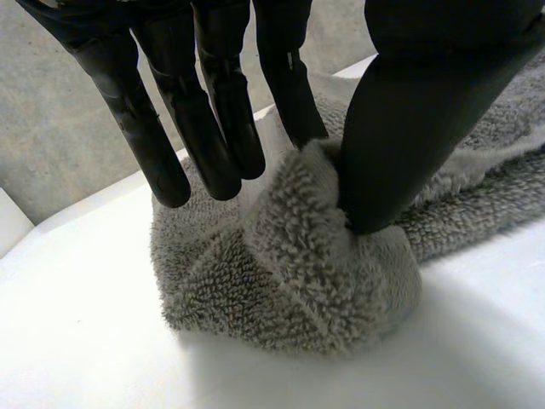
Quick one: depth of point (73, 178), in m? Its depth is about 0.583 m.
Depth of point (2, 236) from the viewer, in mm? The camera is 494 mm from point (2, 236).
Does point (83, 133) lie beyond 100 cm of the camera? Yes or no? No
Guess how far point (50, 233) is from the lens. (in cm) 44.8 cm, roughly.
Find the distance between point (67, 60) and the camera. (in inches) It's roughly 20.6 in from the lens.
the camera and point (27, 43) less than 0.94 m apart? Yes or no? Yes
